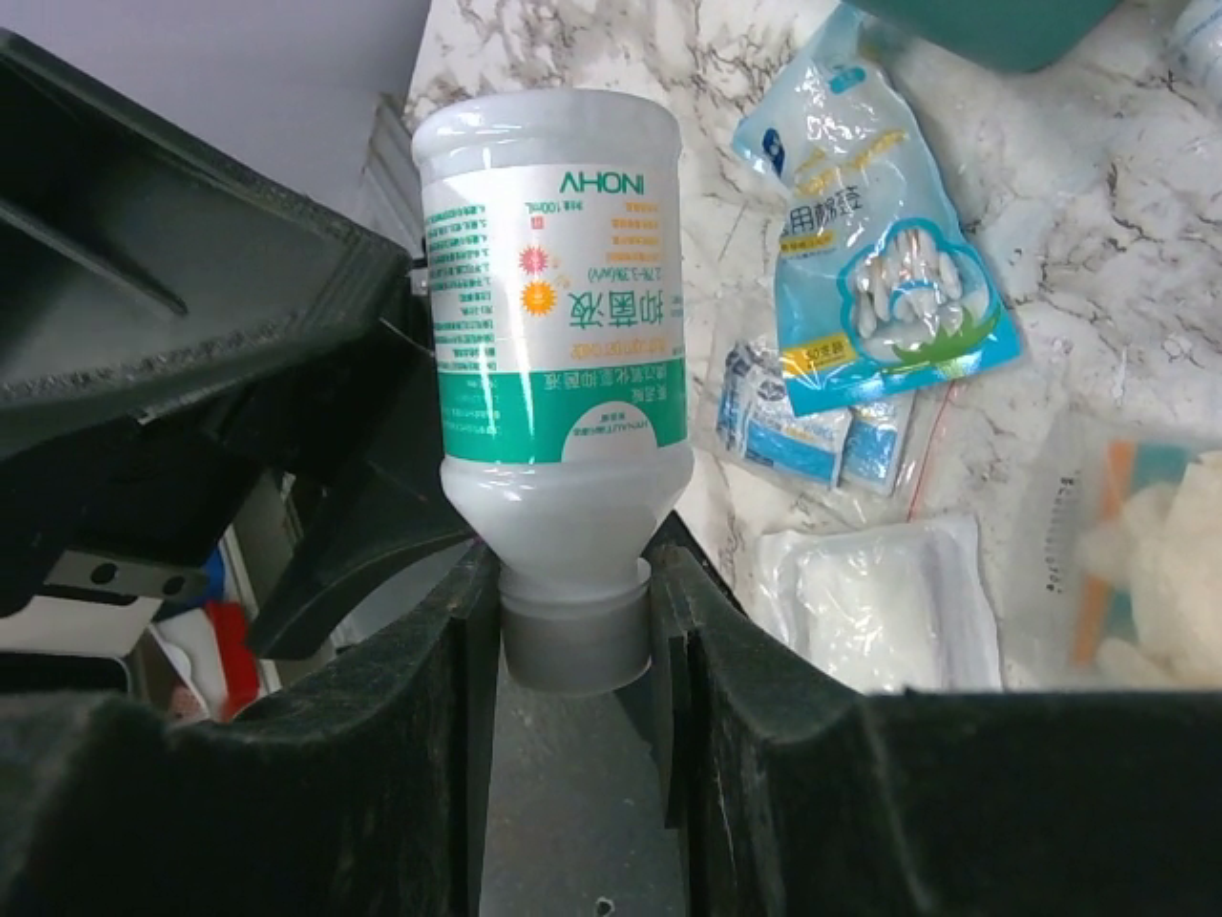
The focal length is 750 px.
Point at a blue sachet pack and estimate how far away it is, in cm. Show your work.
Location: (888, 304)
Opposite edges: (771, 87), (913, 388)
Size in the image = sqrt((913 - 771)^2 + (388 - 87)^2) = 333 px
Physical size: about 13.6 cm
Distance from the camera = focal length * physical size / size in the image = 750 * 13.6 / 333 = 30.6 cm
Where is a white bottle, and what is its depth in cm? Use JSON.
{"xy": [548, 182], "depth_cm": 10.9}
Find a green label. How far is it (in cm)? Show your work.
Location: (524, 419)
Opposite edges: (444, 420), (684, 406)
Size in the image = sqrt((684 - 444)^2 + (420 - 406)^2) = 240 px
Physical size: about 4.0 cm
Distance from the camera = focal length * physical size / size in the image = 750 * 4.0 / 240 = 12.5 cm
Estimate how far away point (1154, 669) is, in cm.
22.7
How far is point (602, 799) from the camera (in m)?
0.49
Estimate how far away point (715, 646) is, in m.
0.09
